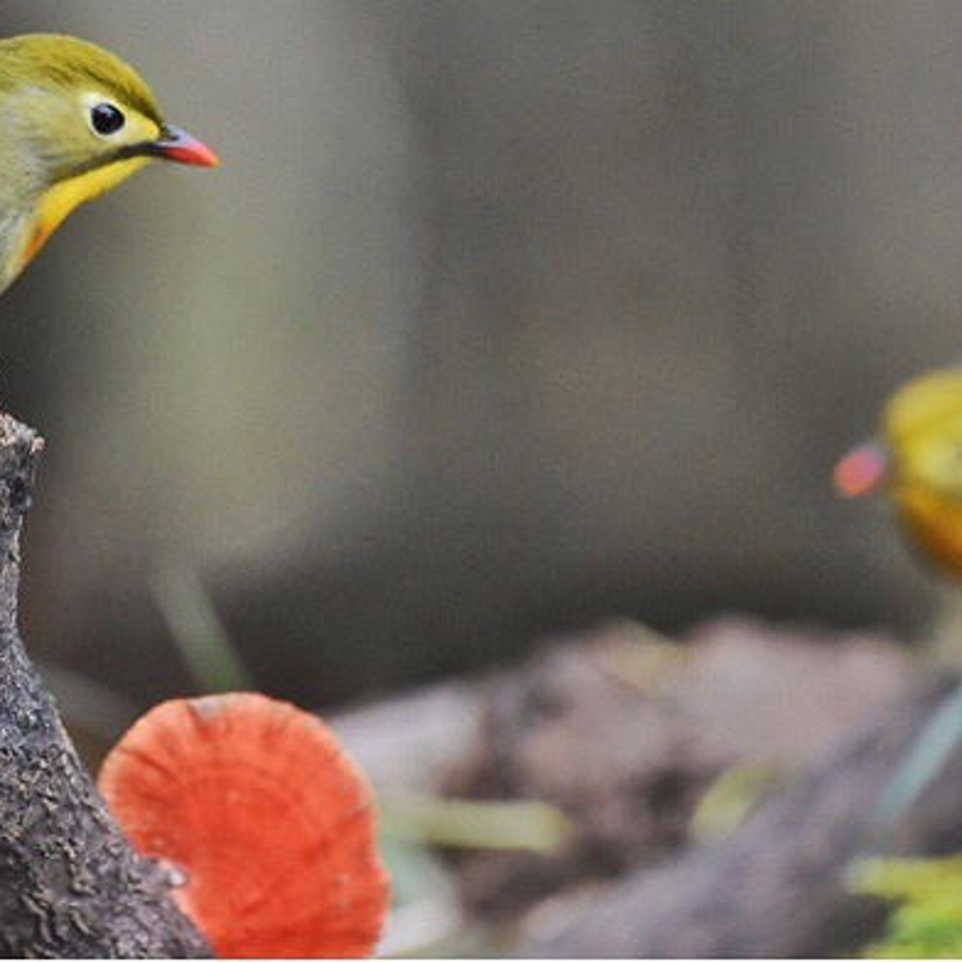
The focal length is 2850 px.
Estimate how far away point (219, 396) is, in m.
0.659
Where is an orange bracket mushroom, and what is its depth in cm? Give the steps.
Location: (253, 825)
Endpoints: (143, 717), (376, 943)
Apparent size = √((376 − 143)² + (943 − 717)²) = 325 px
Actual size ≈ 5.8 cm
Distance = focal length × actual size ÷ apparent size = 2850 × 5.8 ÷ 325 = 50.9 cm
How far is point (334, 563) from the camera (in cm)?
68.2
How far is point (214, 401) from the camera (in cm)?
65.8
